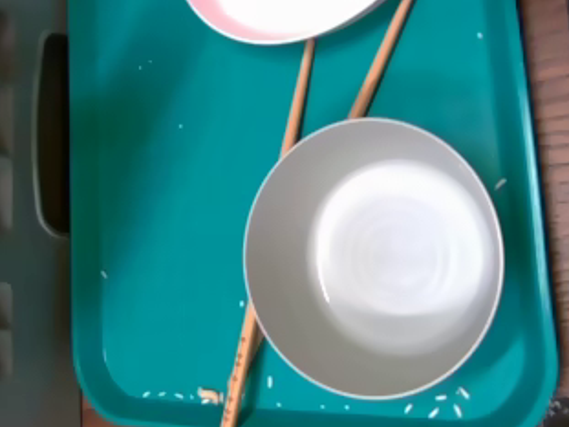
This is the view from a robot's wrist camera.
Pixel (174, 187) or pixel (504, 349), which one's closer?
The closer one is pixel (504, 349).
Please determine whether pixel (108, 145) is closer to the camera than pixel (240, 15).
No.
What's the z-distance of pixel (339, 101) from the camera?
Somewhere near 32.0 centimetres.
What's the distance from my viewpoint to pixel (205, 279)?
35.8 centimetres from the camera.
